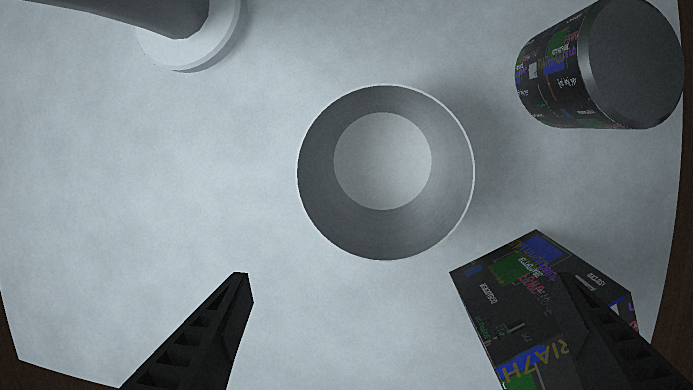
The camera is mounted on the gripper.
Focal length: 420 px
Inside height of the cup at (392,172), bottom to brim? 8.9 cm.
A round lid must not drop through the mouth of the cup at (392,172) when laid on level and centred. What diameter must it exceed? 8.9 cm.
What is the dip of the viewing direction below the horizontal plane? 80 deg.
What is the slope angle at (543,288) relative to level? 90 deg.
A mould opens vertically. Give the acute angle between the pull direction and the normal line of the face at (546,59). 90 deg.
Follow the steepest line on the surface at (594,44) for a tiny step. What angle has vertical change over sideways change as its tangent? 0 deg.
